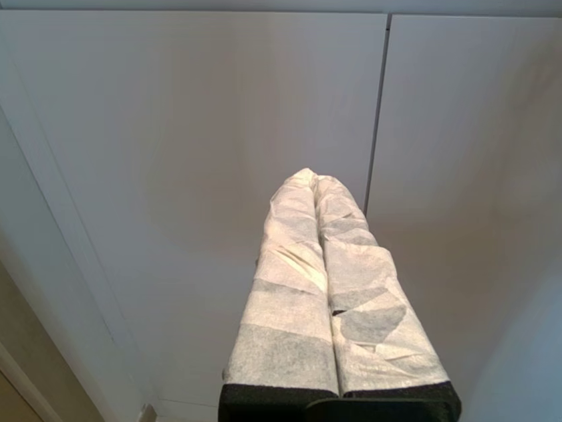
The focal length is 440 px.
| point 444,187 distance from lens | 566mm |
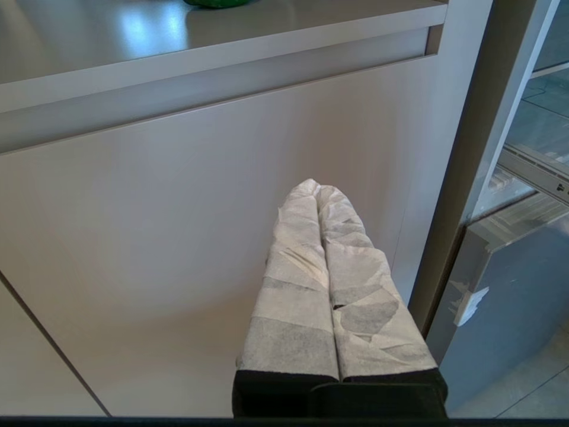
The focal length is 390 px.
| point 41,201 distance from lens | 284mm |
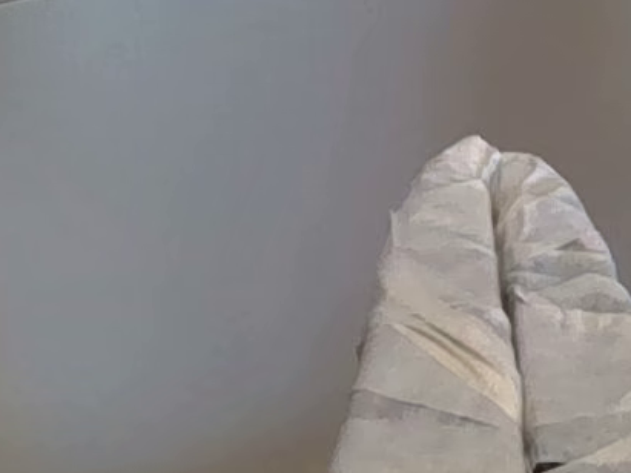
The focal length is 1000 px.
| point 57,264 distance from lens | 361mm |
